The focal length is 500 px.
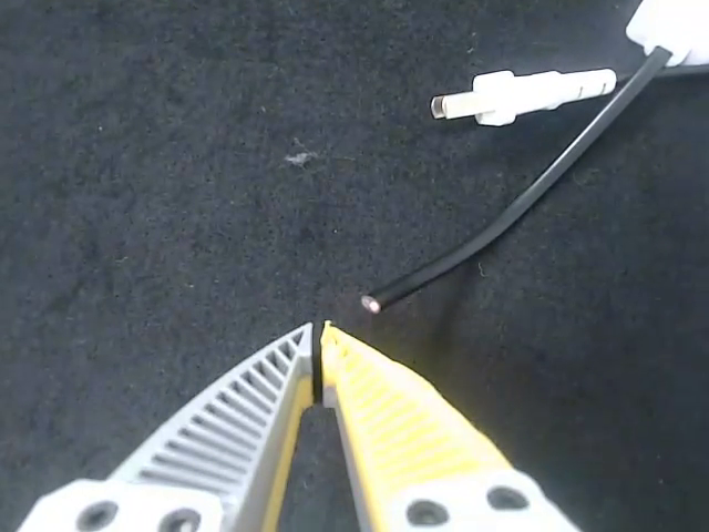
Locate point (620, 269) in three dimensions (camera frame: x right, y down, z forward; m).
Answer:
(0.081, 0.003, 0.147)

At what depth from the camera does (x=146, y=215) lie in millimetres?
162

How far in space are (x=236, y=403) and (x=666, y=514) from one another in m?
0.12

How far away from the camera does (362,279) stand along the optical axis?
152 mm

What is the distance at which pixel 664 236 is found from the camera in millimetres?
148

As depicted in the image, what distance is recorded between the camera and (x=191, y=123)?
0.553 feet

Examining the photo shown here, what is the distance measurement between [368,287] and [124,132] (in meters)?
0.10

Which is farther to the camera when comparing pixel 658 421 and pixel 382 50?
pixel 382 50

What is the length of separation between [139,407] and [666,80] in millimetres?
191

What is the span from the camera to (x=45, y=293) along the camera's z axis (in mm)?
159

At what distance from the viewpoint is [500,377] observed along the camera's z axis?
143 millimetres

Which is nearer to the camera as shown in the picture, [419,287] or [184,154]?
[419,287]

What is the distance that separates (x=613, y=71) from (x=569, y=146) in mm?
25

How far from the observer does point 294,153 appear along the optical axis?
0.16 meters

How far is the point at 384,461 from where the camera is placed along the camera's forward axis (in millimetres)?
83

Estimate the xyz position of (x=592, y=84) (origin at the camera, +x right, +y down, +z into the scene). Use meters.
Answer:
(0.074, -0.052, 0.150)

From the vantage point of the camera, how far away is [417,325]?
0.15m

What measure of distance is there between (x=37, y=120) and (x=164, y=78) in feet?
0.15

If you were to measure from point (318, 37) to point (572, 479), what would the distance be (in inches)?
6.14

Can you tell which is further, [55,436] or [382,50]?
[382,50]

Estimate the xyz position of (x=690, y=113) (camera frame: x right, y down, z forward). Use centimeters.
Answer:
(10.8, -4.5, 15.7)
